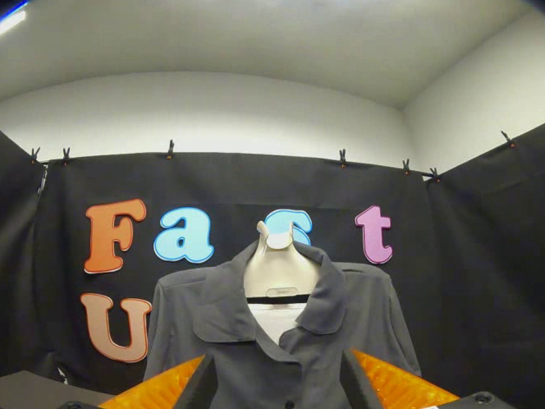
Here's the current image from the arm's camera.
Query: How far away from the viewer does the pale mannequin torso at (278, 270) sit? Give it in meters.
Result: 0.431 m
Query: distance camera the grey button-front shirt at (278, 384)
Give it in meters.
Result: 0.314 m
Query: In this image, is the point at (325, 277) over 0.31 m away from the camera? Reply YES or NO.
Result: YES
